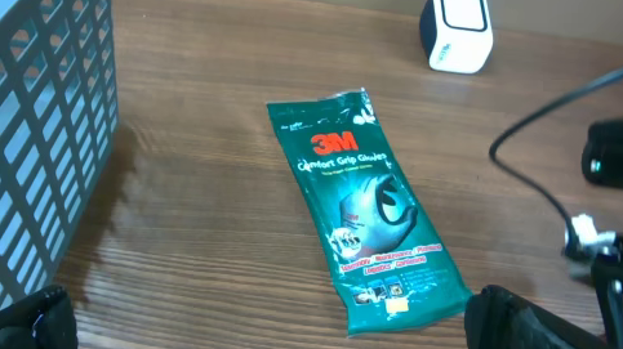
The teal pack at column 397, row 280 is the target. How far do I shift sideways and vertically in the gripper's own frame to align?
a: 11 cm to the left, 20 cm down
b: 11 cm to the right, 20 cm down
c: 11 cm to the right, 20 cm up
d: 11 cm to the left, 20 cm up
b
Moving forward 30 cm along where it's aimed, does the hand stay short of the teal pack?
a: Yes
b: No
b
